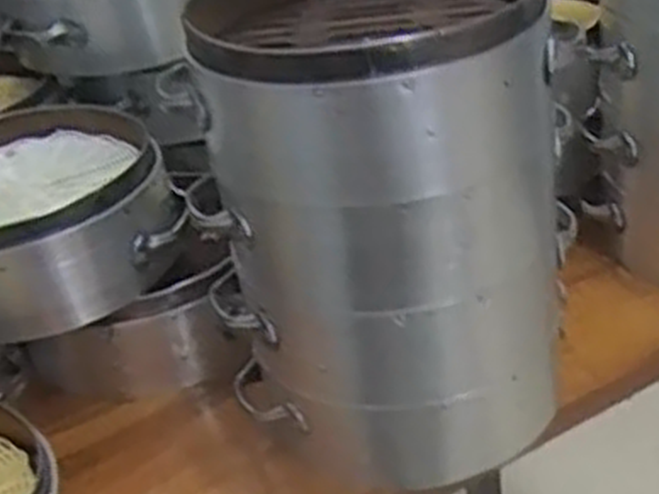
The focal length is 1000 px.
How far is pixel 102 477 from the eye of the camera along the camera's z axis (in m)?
0.627

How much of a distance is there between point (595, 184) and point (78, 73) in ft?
1.395

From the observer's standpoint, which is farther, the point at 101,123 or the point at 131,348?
the point at 101,123

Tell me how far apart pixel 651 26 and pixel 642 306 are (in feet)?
0.648

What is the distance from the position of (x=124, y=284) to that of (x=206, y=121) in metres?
0.162

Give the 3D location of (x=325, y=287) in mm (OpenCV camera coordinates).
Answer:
(-2, 22, 547)

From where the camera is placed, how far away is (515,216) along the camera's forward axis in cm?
52.8

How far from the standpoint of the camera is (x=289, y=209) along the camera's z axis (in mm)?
532

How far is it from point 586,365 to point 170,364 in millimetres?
282

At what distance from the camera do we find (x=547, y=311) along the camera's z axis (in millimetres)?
583

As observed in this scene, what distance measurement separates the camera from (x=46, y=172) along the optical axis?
28.83 inches

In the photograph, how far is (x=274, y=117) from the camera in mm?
506

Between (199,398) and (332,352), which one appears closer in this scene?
(332,352)

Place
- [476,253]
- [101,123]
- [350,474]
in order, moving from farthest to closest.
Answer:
[101,123], [350,474], [476,253]

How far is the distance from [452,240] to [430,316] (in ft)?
0.146

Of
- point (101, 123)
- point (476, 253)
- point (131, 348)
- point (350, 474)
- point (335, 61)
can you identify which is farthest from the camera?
point (101, 123)

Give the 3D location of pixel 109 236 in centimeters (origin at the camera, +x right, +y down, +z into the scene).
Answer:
(-13.5, -0.6, 63.2)

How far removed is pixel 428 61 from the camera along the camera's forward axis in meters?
0.469

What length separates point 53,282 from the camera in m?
0.625

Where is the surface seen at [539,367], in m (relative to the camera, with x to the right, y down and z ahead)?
(0.126, 0.072, 0.593)

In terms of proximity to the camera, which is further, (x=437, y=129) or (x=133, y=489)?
(x=133, y=489)

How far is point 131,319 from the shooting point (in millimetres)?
662

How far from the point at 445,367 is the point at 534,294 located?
0.221 ft
